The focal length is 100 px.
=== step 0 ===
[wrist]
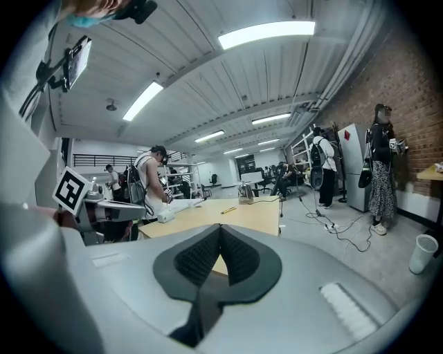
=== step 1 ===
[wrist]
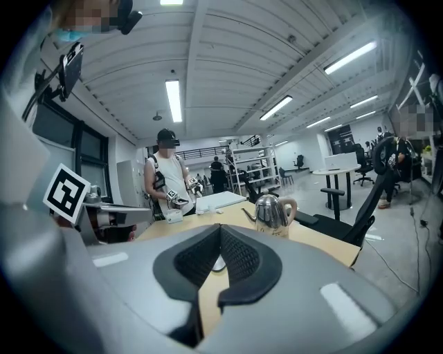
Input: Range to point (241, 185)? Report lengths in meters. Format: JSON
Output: {"estimate_m": 3.62}
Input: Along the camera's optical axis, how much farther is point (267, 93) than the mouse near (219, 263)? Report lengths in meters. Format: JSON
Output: {"estimate_m": 1.80}
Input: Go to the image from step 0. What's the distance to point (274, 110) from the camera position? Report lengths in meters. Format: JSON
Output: {"estimate_m": 2.89}
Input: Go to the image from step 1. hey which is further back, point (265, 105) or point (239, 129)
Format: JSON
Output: {"estimate": "point (239, 129)"}
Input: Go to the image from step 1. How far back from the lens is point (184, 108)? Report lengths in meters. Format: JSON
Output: {"estimate_m": 2.11}
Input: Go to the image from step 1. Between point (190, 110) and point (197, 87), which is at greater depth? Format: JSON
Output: {"estimate": "point (190, 110)"}
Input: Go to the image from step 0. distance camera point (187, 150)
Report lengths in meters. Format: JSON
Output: {"estimate_m": 4.96}
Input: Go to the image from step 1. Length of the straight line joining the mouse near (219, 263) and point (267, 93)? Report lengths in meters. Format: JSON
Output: {"estimate_m": 3.16}
